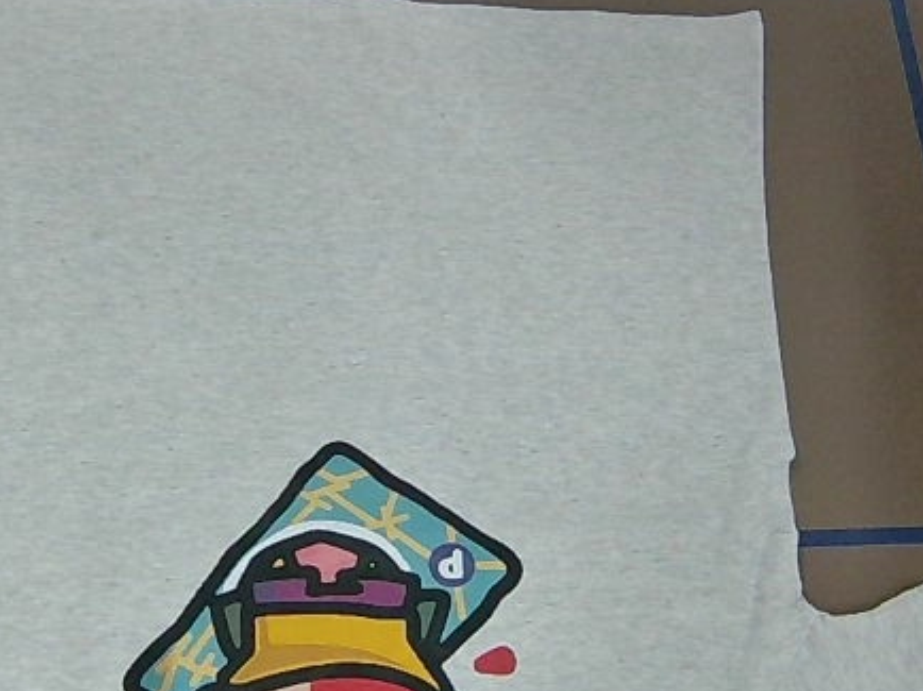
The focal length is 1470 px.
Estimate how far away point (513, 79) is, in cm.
97.0
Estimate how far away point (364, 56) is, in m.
0.975
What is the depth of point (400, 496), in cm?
84.5
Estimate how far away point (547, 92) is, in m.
0.971
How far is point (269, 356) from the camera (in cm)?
88.2
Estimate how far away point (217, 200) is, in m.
0.923
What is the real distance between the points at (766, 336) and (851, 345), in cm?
5.3
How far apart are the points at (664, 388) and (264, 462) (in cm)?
24.3
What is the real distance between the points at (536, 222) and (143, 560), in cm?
32.0
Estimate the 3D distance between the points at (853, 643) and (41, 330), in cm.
50.6
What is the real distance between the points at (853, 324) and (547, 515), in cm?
23.9
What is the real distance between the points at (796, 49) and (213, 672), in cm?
56.7
